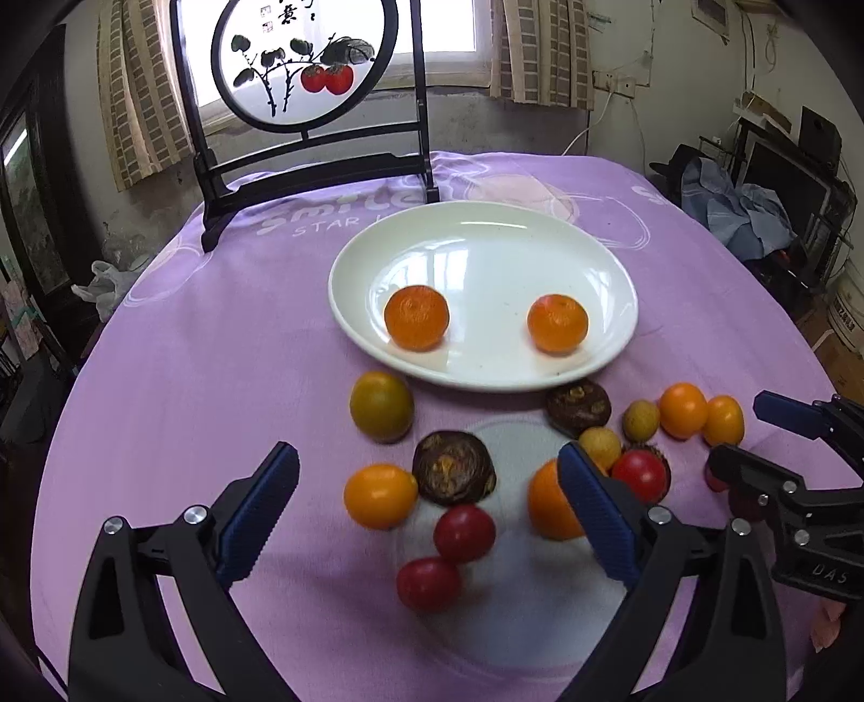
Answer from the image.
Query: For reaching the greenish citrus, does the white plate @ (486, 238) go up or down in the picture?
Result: Down.
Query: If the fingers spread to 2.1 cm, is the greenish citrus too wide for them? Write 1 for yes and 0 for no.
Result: 1
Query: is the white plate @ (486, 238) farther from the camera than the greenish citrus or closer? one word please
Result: Farther.
